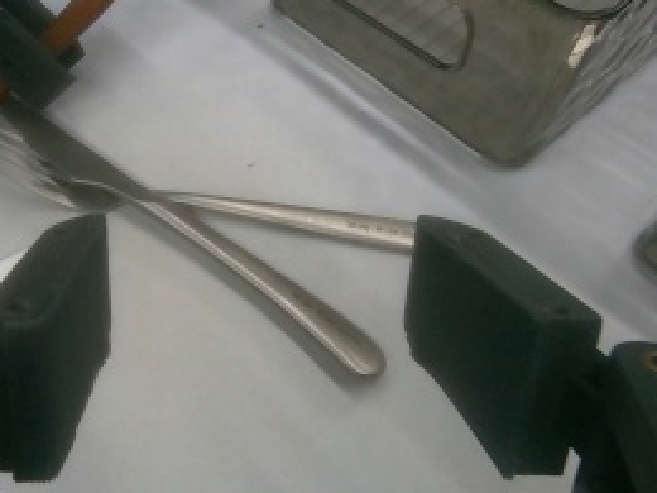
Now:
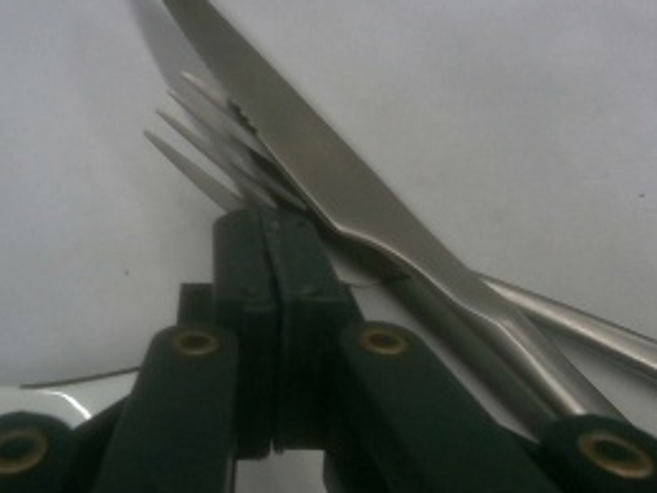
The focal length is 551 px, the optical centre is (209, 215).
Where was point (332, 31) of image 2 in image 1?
[89, 100]
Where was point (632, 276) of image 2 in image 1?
[232, 176]
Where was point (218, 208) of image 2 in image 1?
[35, 195]
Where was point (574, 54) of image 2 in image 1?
[206, 85]
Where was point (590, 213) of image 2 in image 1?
[213, 154]
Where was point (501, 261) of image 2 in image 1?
[172, 185]
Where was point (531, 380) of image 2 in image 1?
[176, 226]
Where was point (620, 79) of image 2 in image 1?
[227, 92]
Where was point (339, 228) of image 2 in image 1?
[79, 180]
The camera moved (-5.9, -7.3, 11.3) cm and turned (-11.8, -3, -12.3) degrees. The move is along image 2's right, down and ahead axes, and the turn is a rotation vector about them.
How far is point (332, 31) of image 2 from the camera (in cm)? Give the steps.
In image 1: (89, 100)
Lens distortion: small
Corrected for the turn = (89, 100) rotated by (11.8, 3, 12.3) degrees = (153, -45)
Disparity in x = 153 - 332 = -179 px
Pixels from centre = 153 - 209 = -56 px
Depth = (focal length · move right - pixels from centre · move ahead) / disparity = (551 · (-5.9) - (-56) · 11.3) / (-179) = (-3250.9 - (-632.8)) / (-179) = -2618.1 / (-179) = 14.6 cm
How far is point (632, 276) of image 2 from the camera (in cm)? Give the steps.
In image 1: (232, 176)
Lens distortion: small
Corrected for the turn = (232, 176) rotated by (11.8, 3, 12.3) degrees = (283, 68)
Disparity in x = 283 - 632 = -349 px
Pixels from centre = 283 - 209 = 74 px
Depth = (focal length · move right - pixels from centre · move ahead) / disparity = (551 · (-5.9) - 74 · 11.3) / (-349) = (-3250.9 - 836.2) / (-349) = -4087.1 / (-349) = 11.7 cm
